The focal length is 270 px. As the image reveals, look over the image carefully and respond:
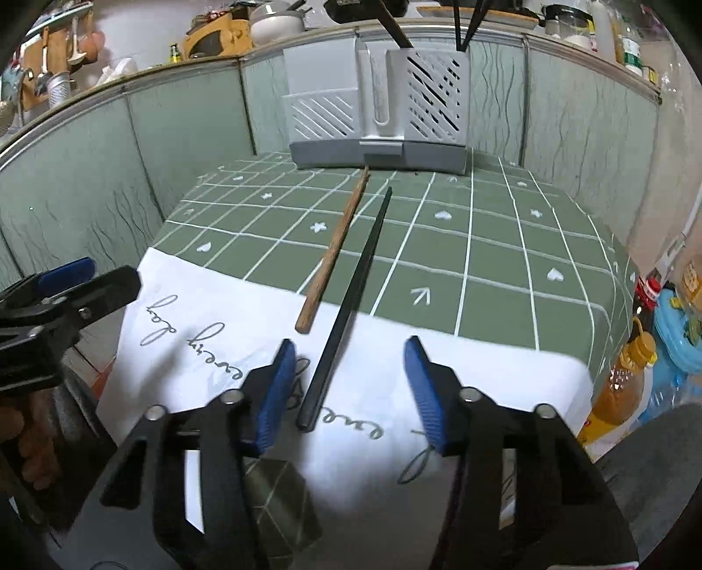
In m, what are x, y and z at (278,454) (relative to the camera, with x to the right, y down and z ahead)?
(-0.028, 0.071, 0.090)

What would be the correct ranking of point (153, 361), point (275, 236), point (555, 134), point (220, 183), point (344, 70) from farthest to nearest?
point (555, 134), point (220, 183), point (344, 70), point (275, 236), point (153, 361)

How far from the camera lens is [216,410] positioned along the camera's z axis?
6.9 cm

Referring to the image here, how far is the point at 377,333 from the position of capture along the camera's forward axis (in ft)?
0.458

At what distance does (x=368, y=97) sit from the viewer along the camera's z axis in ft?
0.901

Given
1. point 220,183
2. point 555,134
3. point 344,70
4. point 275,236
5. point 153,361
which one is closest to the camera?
point 153,361

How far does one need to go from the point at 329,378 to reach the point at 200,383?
0.223 feet

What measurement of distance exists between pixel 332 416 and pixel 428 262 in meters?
0.119

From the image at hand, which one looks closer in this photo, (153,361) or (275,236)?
(153,361)

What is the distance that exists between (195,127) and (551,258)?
3.011 feet

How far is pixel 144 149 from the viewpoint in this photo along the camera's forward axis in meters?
0.514

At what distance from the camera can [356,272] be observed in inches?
6.92

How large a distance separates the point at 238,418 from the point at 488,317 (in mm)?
135

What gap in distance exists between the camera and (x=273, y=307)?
159mm

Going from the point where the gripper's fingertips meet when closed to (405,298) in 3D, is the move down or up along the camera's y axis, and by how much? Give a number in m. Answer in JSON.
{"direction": "up", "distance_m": 0.026}

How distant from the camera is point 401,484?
7.9 cm

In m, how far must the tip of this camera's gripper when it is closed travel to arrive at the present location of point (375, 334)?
0.019

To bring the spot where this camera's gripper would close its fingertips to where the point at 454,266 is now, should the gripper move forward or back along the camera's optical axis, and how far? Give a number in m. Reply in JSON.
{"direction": "forward", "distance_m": 0.044}

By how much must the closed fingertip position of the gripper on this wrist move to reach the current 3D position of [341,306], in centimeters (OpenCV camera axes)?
(-0.5, -2.2, 2.4)

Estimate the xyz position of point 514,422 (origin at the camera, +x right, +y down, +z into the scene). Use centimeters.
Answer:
(5.1, 4.4, 6.3)

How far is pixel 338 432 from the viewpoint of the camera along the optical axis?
9.7 centimetres

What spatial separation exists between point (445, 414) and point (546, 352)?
3.48 inches

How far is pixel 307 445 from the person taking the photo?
9.3cm

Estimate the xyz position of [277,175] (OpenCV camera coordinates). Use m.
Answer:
(-0.097, -0.144, 0.344)

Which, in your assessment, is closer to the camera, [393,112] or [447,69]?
[447,69]

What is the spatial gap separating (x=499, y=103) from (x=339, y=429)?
739 mm

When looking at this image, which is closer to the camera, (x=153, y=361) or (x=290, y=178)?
(x=153, y=361)
